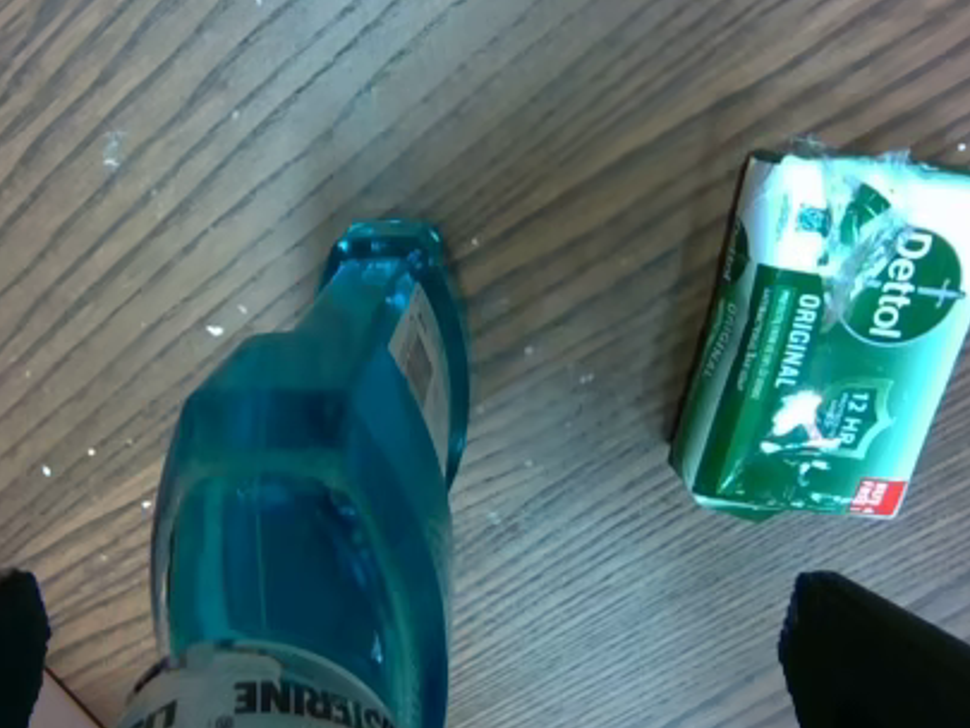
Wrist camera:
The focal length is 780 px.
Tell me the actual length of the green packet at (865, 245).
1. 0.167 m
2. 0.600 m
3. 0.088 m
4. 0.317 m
3
